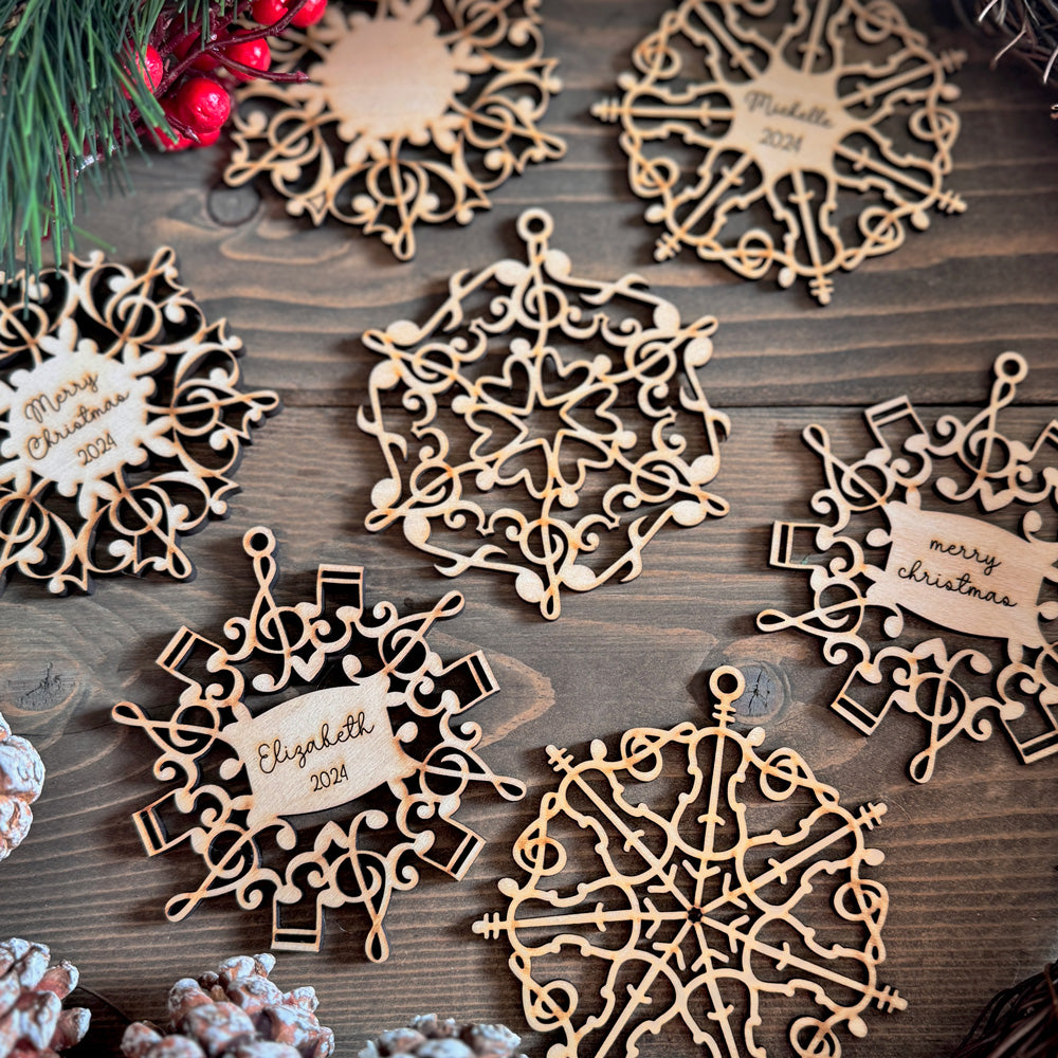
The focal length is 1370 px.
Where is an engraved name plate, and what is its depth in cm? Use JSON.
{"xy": [318, 749], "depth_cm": 29.4}
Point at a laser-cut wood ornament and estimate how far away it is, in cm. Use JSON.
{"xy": [315, 755], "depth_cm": 29.4}
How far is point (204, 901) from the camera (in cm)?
29.0
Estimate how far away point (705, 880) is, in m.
0.291
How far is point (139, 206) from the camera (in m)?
0.335
